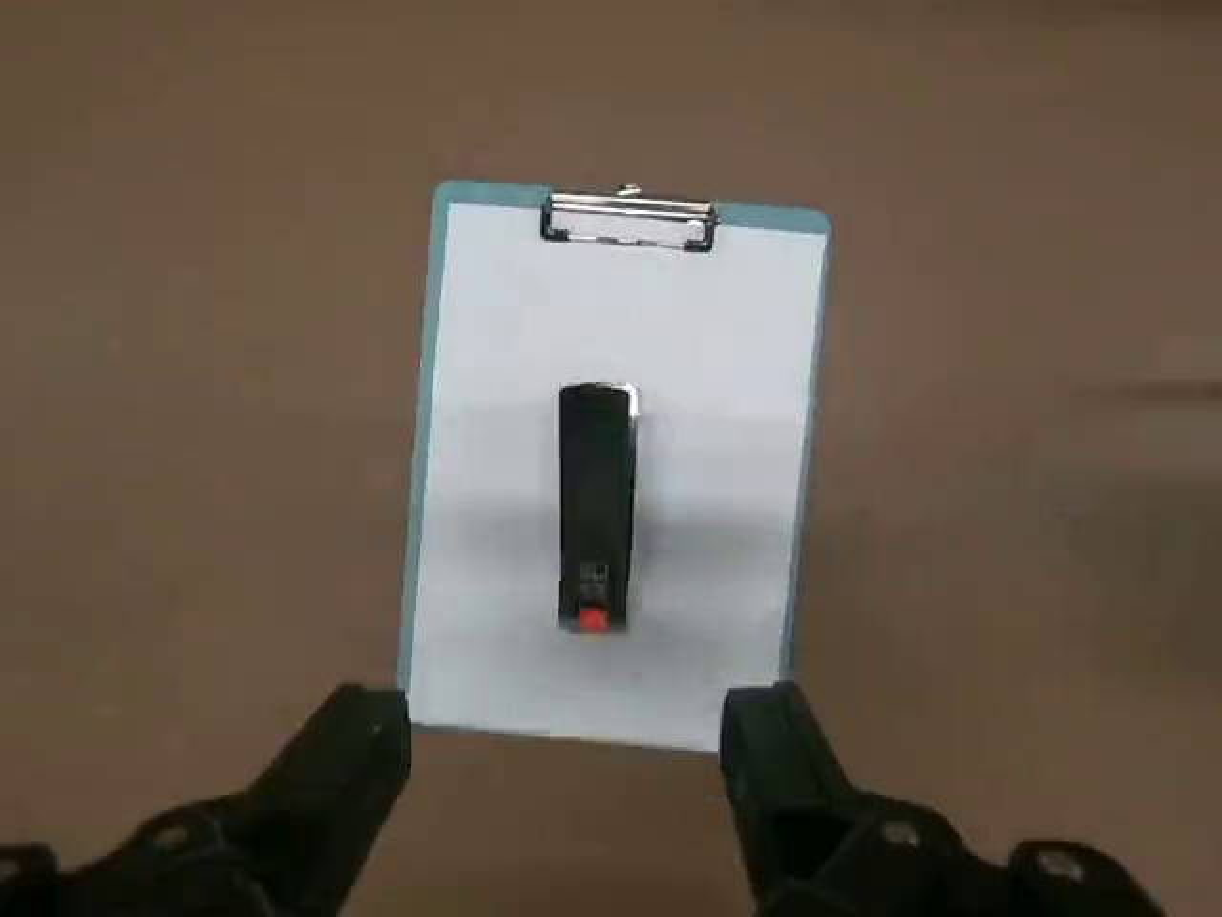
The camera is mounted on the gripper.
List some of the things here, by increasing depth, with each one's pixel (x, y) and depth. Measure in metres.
1. black stapler: [598, 421], 0.326 m
2. blue clipboard: [615, 226], 0.407 m
3. white paper sheet: [718, 346], 0.409 m

